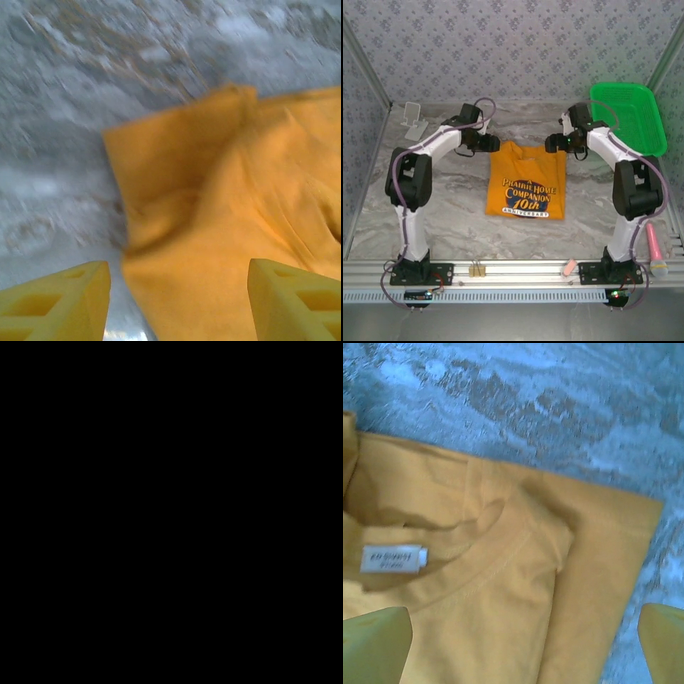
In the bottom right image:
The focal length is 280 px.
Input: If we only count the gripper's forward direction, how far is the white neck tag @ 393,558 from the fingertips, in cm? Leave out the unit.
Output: 8.0
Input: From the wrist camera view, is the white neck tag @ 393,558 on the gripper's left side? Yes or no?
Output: Yes.
